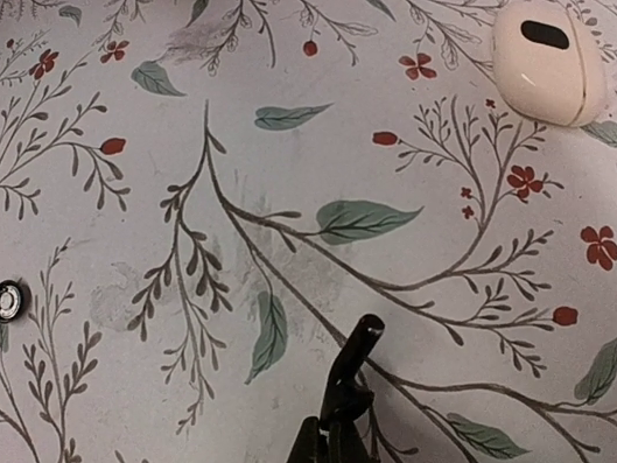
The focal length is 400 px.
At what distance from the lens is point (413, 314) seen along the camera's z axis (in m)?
0.110

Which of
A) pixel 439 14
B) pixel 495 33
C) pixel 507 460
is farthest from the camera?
pixel 439 14

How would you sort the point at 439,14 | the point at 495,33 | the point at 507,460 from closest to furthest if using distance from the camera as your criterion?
the point at 507,460 → the point at 495,33 → the point at 439,14

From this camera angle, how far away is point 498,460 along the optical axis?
94 mm

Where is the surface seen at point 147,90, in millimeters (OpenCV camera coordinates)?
(-65, -56, 144)

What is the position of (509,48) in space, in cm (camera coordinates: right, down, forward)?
(6.9, -6.3, 11.5)

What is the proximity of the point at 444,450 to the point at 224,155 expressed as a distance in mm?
115

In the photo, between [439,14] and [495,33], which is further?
[439,14]

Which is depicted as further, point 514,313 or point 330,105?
point 330,105

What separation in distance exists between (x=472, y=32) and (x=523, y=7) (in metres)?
0.026

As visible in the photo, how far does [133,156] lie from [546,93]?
146 mm

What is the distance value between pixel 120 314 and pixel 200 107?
0.078 metres

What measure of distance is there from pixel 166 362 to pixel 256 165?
0.226 feet

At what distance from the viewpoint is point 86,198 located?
5.16 inches

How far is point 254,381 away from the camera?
0.353 ft

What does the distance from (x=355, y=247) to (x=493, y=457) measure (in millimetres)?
77

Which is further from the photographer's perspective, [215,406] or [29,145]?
[29,145]

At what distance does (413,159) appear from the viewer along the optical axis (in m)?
0.125

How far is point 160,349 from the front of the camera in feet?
0.369

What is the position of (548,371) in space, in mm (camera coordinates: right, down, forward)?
(72, 43, 100)

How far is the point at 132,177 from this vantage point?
13.2 cm

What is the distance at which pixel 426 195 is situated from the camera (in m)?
0.121

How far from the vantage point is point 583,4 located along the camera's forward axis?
146mm
